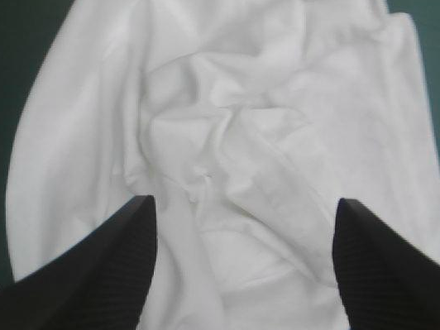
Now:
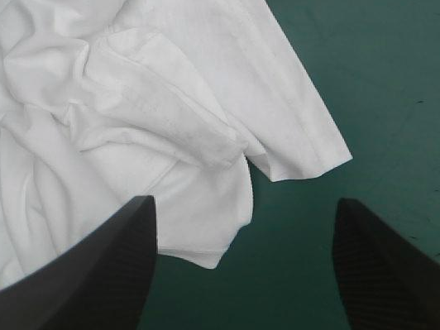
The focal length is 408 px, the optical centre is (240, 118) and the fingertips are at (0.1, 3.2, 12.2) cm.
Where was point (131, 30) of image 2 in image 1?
[278, 109]
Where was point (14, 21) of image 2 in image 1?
[173, 80]
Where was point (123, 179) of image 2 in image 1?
[228, 268]
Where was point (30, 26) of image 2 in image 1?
[190, 91]
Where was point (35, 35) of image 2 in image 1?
[196, 104]
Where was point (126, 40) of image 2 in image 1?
[271, 121]
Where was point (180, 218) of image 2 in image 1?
[268, 318]
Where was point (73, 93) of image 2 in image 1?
[206, 167]
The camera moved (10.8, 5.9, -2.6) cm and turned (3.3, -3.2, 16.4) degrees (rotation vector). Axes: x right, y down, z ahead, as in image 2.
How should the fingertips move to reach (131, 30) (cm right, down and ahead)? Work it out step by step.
Same point in image 1: (278, 109)
Lens distortion: small
Corrected for the turn = (278, 109) rotated by (-3.3, 3.2, -16.4) degrees = (300, 119)
Disparity in x = 300 - 131 = 169 px
Pixels from centre = 300 - 240 = 60 px
Depth = (focal length * move right - pixels from centre * move ahead) / disparity = (408 * 10.8 - 60 * (-2.6)) / 169 = (4406.4 - (-156)) / 169 = 4562.4 / 169 = 27.0 cm
Right of the camera = (x - centre x) * depth / focal length = (131 - 240) * 27.0 / 408 = -7.2 cm
Down from the camera = (y - centre y) * depth / focal length = (30 - 118) * 27.0 / 408 = -5.8 cm
From the fingertips = (right, down, depth) - fingertips = (-7.2, -5.8, 27.0) - (0.1, 3.2, 12.2) = (-7.3, -9.0, 14.8) cm
Between the fingers? no
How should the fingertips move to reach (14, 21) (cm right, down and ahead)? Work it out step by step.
Same point in image 1: (173, 80)
Lens distortion: small
Corrected for the turn = (173, 80) rotated by (-3.3, 3.2, -16.4) degrees = (191, 121)
Disparity in x = 191 - 14 = 177 px
Pixels from centre = 191 - 240 = -49 px
Depth = (focal length * move right - pixels from centre * move ahead) / disparity = (408 * 10.8 - (-49) * (-2.6)) / 177 = (4406.4 - 127.4) / 177 = 4279 / 177 = 24.2 cm
Right of the camera: about -13.2 cm
Down from the camera: about -5.7 cm
From the fingertips = (right, down, depth) - fingertips = (-13.2, -5.7, 24.2) - (0.1, 3.2, 12.2) = (-13.3, -8.9, 12.0) cm
Between the fingers? no
